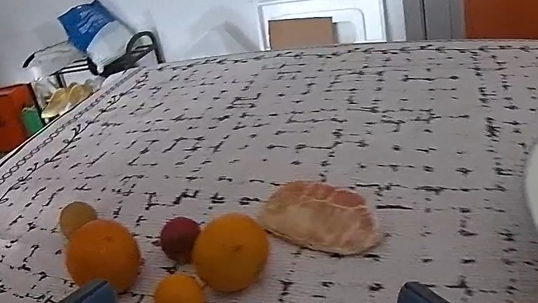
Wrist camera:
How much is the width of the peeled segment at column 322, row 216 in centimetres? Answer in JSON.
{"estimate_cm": 3.6}
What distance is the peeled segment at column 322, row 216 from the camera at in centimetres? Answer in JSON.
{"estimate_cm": 25.8}
